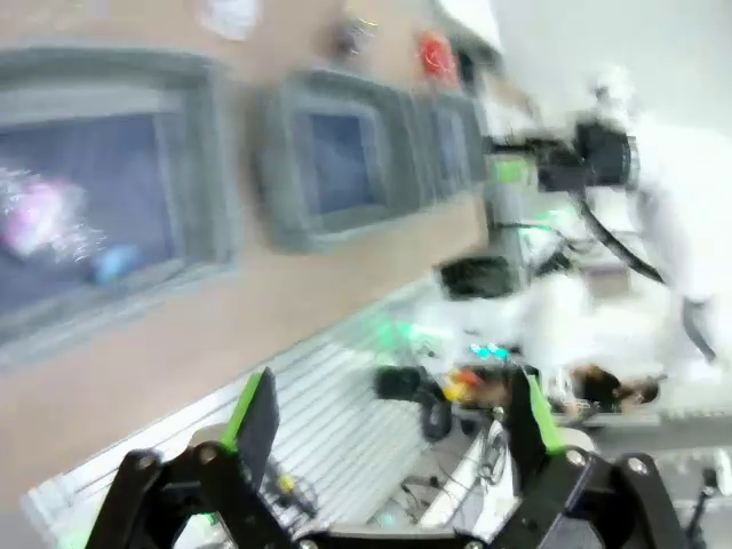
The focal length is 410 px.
I want to know how far the surface at (522, 460) is from the camera.
A. 110 millimetres
B. 175 millimetres
A. 110 millimetres
Can you tell how far the surface at (129, 502) is from the camera?
A. 36 millimetres
B. 74 millimetres
B. 74 millimetres
What's the z-distance of the surface at (109, 426) from the camera?
A. 149 millimetres
B. 327 millimetres
B. 327 millimetres
Find the depth of the surface at (382, 249).
A. 448 millimetres
B. 706 millimetres
B. 706 millimetres
Which is nearest the camera out of the surface at (374, 403) and the surface at (695, 404)?
A. the surface at (695, 404)
B. the surface at (374, 403)
B. the surface at (374, 403)
From the camera, how far is the surface at (674, 95)?
A. 4257 millimetres
B. 659 millimetres
C. 2286 millimetres
D. 1227 millimetres
C. 2286 millimetres
I'm wondering how far the surface at (129, 502) is from the surface at (382, 249).
A. 198 millimetres
B. 645 millimetres
C. 357 millimetres
B. 645 millimetres
